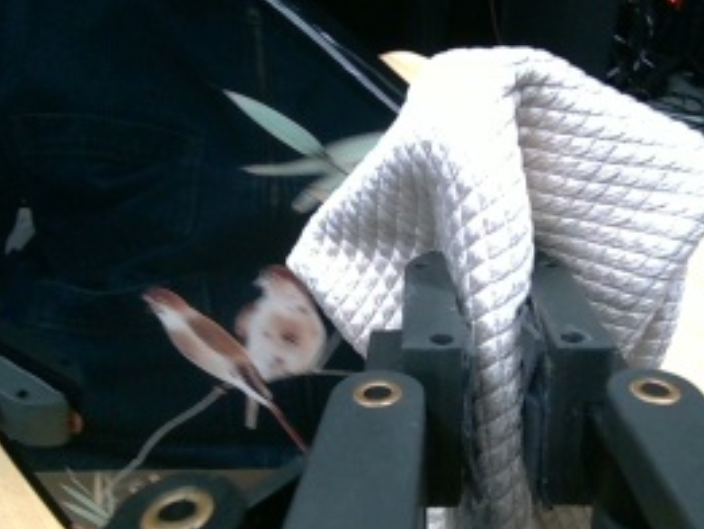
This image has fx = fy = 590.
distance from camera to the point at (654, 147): 9 centimeters
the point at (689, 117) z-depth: 176 centimeters
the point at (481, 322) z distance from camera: 9 centimeters
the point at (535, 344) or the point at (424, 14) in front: the point at (535, 344)
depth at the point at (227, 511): 6 centimeters
